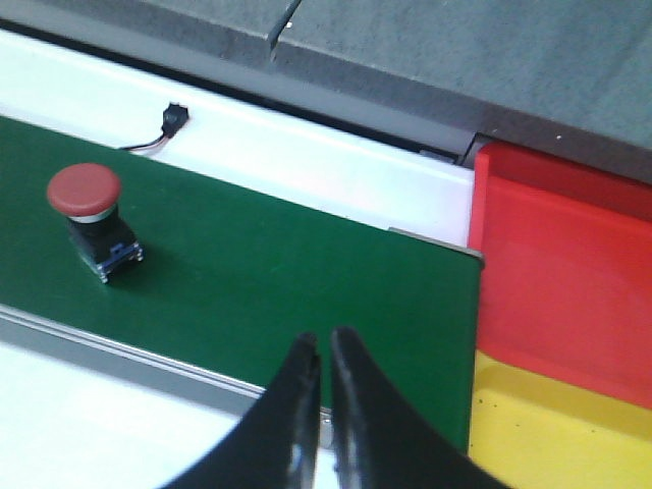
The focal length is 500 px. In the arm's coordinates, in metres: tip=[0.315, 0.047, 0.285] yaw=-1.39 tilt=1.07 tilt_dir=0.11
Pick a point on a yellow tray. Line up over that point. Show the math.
Yellow tray: pixel (546, 433)
Going straight down, the gripper lands: below the picture
Error right in the picture ≈ 0.192 m
Error up in the picture ≈ 0.081 m
Picture right, in the arm's axes = (cos(yaw), sin(yaw)) = (cos(-1.39), sin(-1.39)) = (0.180, -0.984)
Picture up, in the arm's axes = (-sin(yaw), cos(yaw)) = (0.984, 0.180)
Move = error right × picture right + error up × picture up = 0.192 × (0.180, -0.984) + 0.081 × (0.984, 0.180) = (0.114, -0.174) m
Goal = tip + move = (0.315, 0.047) + (0.114, -0.174) = (0.429, -0.127) m
Length of the move = √(0.114² + (-0.174)²) = 0.208 m
Lined up already (within 0.02 m)? 0.208 ≥ 0.02, so no
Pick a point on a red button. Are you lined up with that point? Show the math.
Red button: pixel (85, 188)
Going straight down, the gripper lands: below the picture
Error right in the picture ≈ -0.123 m
Error up in the picture ≈ 0.145 m
Picture right, in the arm's axes = (cos(yaw), sin(yaw)) = (cos(-1.39), sin(-1.39)) = (0.180, -0.984)
Picture up, in the arm's axes = (-sin(yaw), cos(yaw)) = (0.984, 0.180)
Move = error right × picture right + error up × picture up = -0.123 × (0.180, -0.984) + 0.145 × (0.984, 0.180) = (0.121, 0.147) m
Goal = tip + move = (0.315, 0.047) + (0.121, 0.147) = (0.436, 0.194) m
Length of the move = √(0.121² + 0.147²) = 0.190 m
Lined up (within 0.02 m)? 0.190 ≥ 0.02, so no
